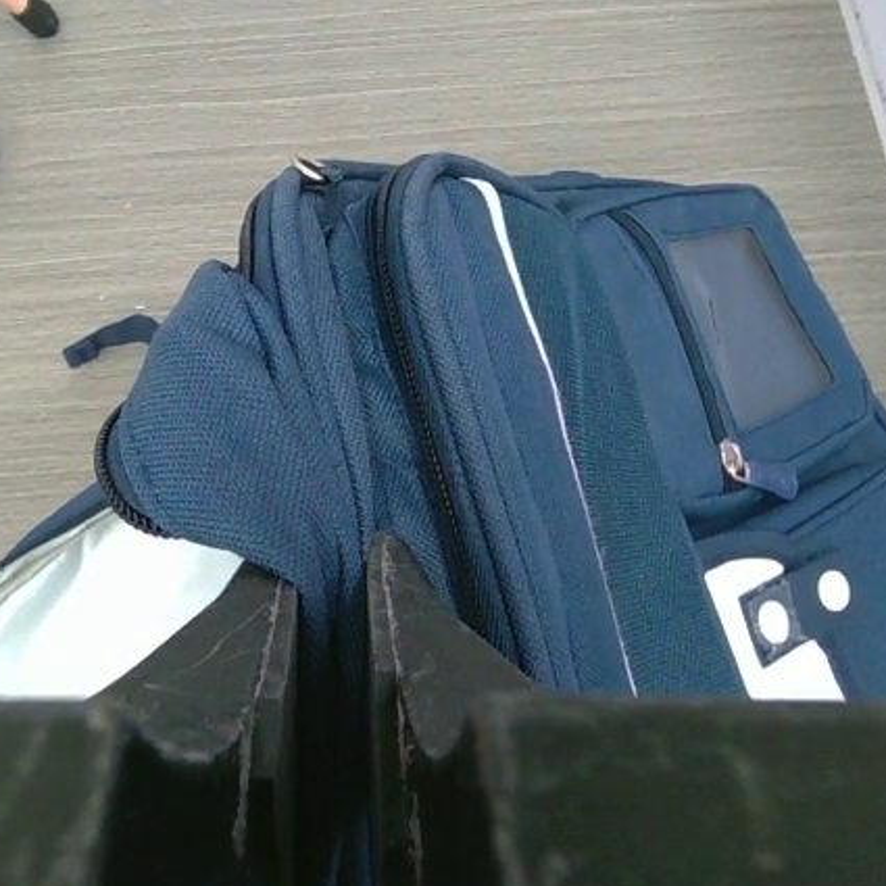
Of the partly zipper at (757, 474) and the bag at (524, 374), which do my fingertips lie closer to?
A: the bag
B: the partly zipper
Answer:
A: the bag
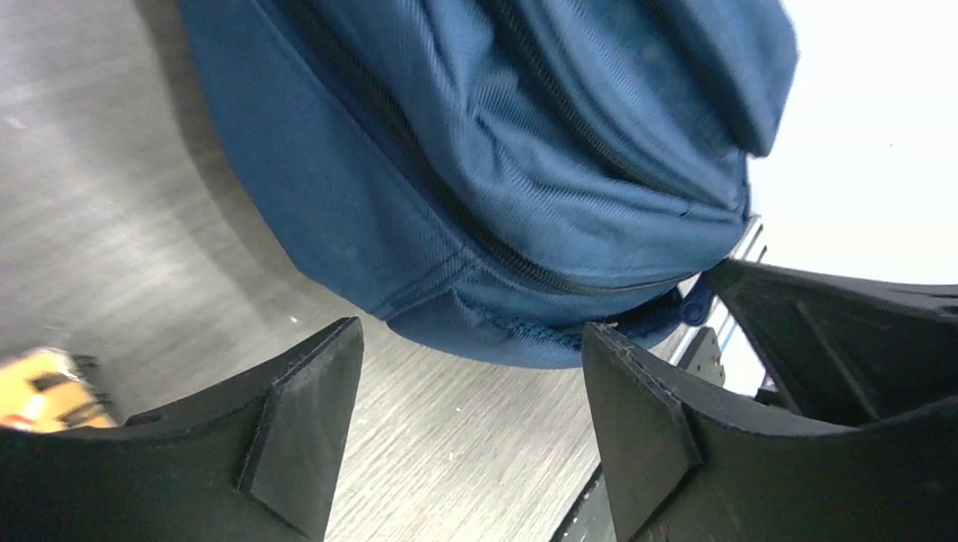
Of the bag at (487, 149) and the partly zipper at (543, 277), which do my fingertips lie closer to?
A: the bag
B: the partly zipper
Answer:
B: the partly zipper
